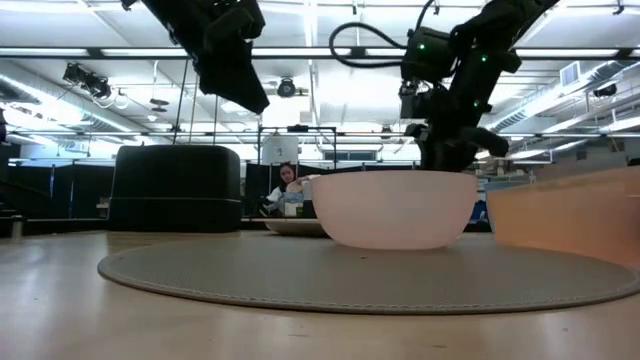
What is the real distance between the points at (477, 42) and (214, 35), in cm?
37.2
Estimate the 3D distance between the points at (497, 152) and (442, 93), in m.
0.10
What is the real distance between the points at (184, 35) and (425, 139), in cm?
35.5
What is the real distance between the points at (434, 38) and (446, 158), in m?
0.17
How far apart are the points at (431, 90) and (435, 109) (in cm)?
2.4
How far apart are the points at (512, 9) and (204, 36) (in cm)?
38.3
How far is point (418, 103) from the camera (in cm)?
42.0
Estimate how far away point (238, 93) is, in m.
0.45
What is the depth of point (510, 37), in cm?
44.0
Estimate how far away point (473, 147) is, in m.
0.43
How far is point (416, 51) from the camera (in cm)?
46.4
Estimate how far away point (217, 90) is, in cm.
44.5
